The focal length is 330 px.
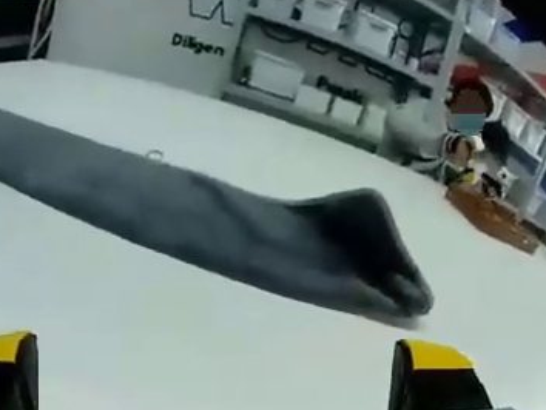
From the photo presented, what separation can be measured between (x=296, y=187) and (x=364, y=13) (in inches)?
75.03

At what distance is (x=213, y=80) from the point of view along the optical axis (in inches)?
102.38

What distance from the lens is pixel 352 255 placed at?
1.158 ft

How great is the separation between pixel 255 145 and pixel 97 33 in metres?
2.556

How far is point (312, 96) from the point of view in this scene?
2.285 m

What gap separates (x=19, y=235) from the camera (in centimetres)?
20.9

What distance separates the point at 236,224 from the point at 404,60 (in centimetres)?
290.8

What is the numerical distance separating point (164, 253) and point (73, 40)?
298.6 centimetres

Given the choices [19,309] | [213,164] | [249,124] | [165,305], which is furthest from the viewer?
[249,124]

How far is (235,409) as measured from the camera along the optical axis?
0.167 metres

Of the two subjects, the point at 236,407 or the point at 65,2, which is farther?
the point at 65,2

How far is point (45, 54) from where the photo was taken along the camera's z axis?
2241mm

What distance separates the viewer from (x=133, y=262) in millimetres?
246

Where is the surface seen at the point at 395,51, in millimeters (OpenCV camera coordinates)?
(1163, -1331, 2562)

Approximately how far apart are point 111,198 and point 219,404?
0.739 ft

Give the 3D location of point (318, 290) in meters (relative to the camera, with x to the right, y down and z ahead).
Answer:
(0.044, 0.078, 0.292)

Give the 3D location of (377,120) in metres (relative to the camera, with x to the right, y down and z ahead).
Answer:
(0.844, -0.644, 2.441)

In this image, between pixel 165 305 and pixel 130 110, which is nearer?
pixel 165 305

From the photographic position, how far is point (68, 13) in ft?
6.926

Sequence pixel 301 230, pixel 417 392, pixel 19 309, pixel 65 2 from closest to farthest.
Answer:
pixel 417 392
pixel 19 309
pixel 301 230
pixel 65 2

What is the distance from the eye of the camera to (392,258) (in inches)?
12.55

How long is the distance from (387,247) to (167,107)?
2.130 feet
